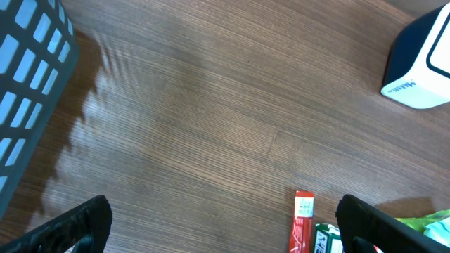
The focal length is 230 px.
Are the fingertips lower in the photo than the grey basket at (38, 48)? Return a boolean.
True.
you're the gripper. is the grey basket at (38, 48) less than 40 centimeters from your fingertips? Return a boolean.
True
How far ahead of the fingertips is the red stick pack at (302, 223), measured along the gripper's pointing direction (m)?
0.143 meters.
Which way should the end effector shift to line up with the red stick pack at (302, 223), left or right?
Right.
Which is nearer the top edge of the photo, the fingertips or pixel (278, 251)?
The fingertips.
